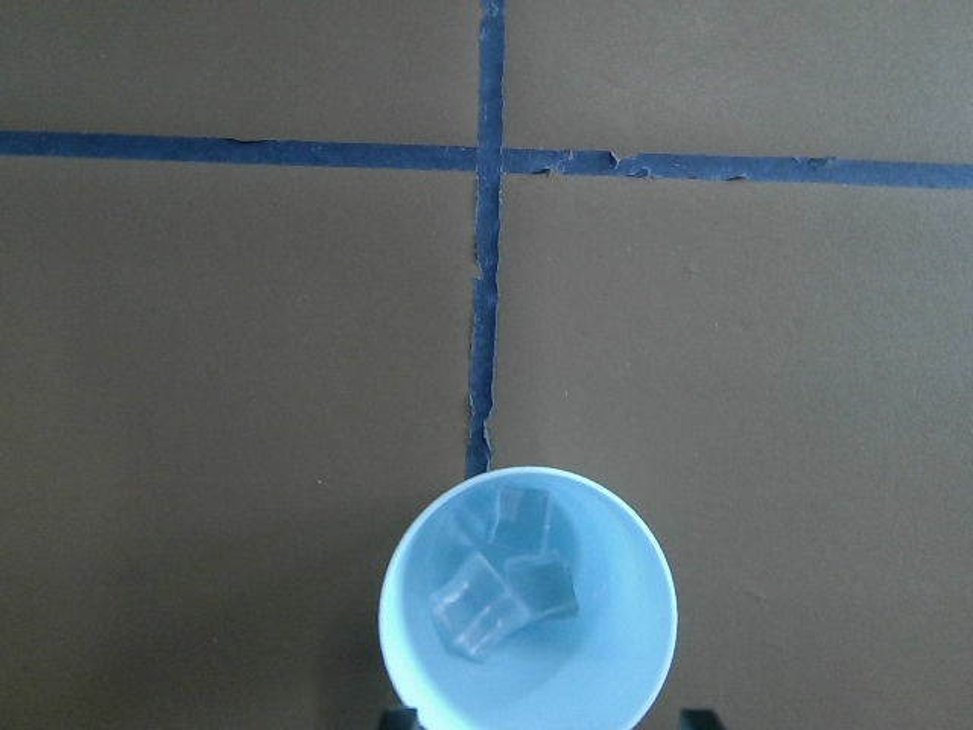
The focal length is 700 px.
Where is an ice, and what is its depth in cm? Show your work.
Location: (522, 523)
Endpoints: (495, 515), (549, 525)
Size in the image = √((549 − 495)² + (525 − 515)²) = 55 px
Real size ≈ 2.0 cm
Depth = focal length × real size ÷ size in the image = 700 × 2.0 ÷ 55 = 25.5 cm
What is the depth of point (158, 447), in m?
0.27
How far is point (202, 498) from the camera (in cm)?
26.5
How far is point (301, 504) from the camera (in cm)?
26.6
